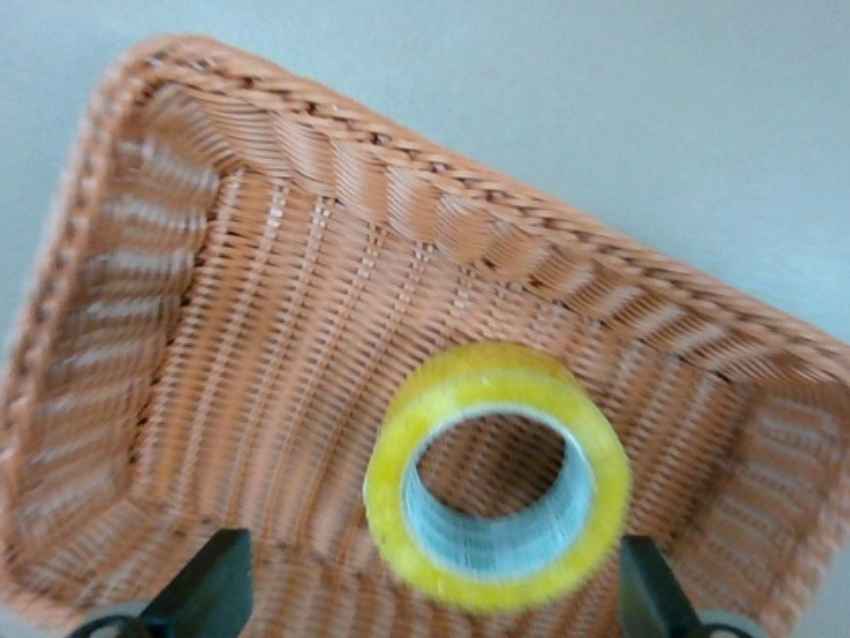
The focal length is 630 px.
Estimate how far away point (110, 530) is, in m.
0.290
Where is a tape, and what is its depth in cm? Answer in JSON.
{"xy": [515, 561], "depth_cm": 28.6}
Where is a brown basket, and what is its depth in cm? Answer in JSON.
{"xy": [264, 251], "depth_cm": 28.6}
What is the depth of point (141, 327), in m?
0.276
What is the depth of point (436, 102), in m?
0.285
